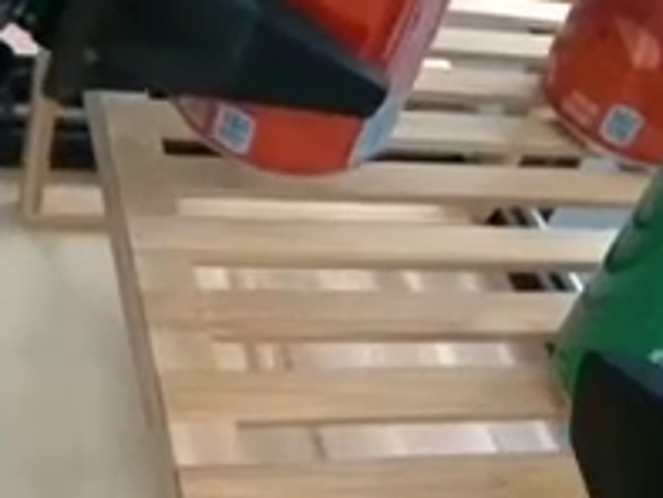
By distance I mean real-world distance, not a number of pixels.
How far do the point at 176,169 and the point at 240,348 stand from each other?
0.064m

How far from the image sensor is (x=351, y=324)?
0.292 m

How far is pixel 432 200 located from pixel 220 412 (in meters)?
0.114

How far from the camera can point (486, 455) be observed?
27.2 centimetres

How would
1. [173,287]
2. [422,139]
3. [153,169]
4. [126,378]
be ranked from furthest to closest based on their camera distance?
[126,378] → [422,139] → [153,169] → [173,287]

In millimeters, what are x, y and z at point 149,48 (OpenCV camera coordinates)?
(-44, -48, 257)

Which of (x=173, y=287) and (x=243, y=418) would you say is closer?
(x=243, y=418)

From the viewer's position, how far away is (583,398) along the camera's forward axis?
113mm

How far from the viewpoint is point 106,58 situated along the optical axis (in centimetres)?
25.7

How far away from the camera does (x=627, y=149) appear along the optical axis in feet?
1.211

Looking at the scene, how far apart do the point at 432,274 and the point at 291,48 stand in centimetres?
10.0

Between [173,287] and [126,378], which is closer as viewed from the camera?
[173,287]

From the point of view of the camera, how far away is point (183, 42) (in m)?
0.254

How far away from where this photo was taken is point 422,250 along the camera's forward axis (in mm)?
322

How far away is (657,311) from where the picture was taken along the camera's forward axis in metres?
0.254

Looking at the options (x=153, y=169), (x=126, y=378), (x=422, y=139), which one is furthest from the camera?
(x=126, y=378)

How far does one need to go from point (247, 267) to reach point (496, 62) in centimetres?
15.9

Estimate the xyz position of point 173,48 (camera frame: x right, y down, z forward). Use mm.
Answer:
(-38, -47, 255)

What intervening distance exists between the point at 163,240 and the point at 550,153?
146mm

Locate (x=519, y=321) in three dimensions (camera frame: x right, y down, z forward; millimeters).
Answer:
(50, 19, 310)

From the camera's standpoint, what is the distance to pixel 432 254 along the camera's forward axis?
1.057 feet

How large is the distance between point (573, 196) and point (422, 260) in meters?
0.066
